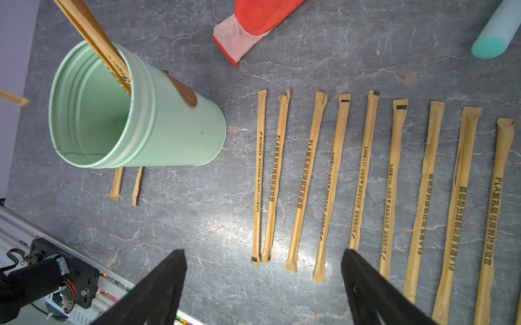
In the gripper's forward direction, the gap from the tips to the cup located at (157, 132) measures 0.097 metres.
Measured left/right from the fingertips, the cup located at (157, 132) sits 0.097 metres left.
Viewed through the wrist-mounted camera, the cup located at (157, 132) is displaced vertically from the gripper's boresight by 0.033 metres up.
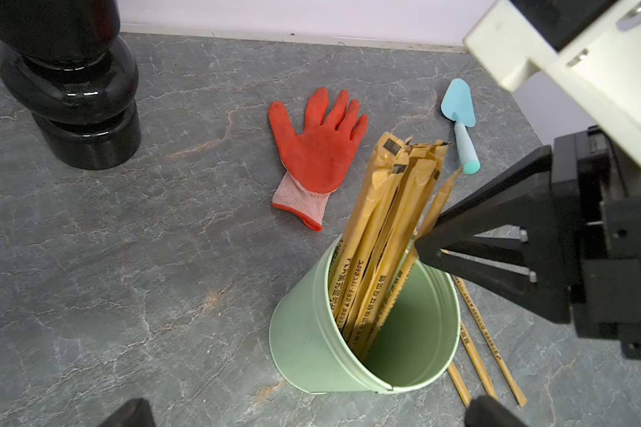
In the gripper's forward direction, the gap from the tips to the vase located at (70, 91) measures 0.227 metres.
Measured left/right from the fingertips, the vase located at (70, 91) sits 0.192 metres left.
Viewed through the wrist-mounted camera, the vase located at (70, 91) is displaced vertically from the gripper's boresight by 0.063 metres up.
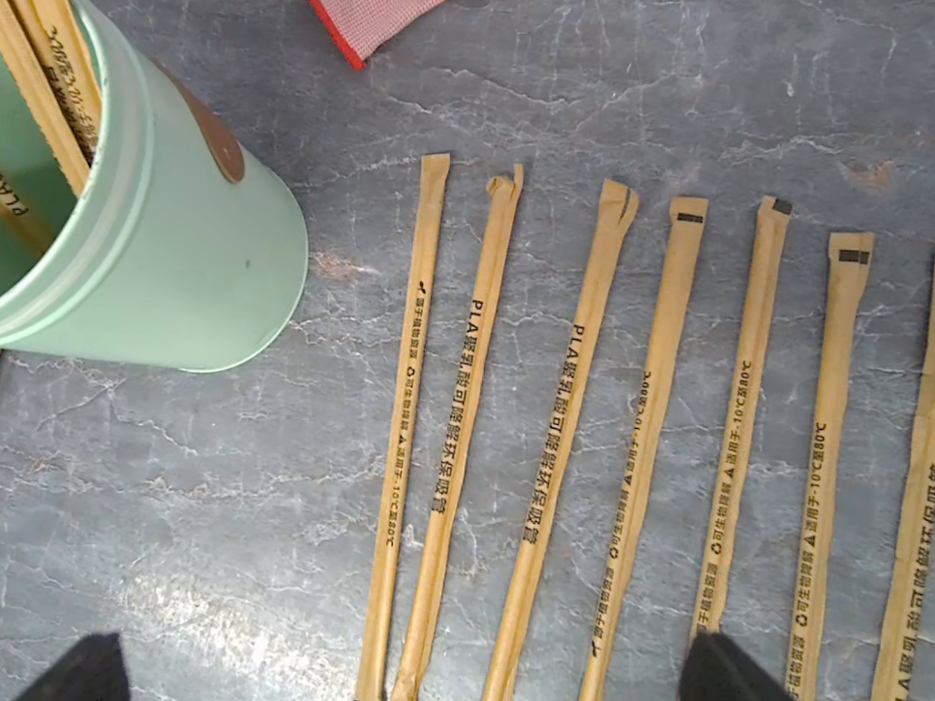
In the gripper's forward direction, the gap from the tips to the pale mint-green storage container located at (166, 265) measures 0.128 metres.
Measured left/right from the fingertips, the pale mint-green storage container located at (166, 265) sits 0.075 metres left.
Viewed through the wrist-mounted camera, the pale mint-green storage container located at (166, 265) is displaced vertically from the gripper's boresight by 0.006 metres up.
